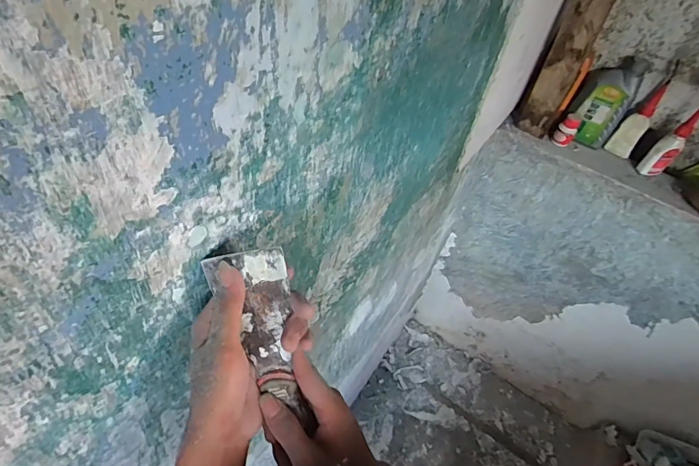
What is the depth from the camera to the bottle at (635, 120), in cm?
95.6
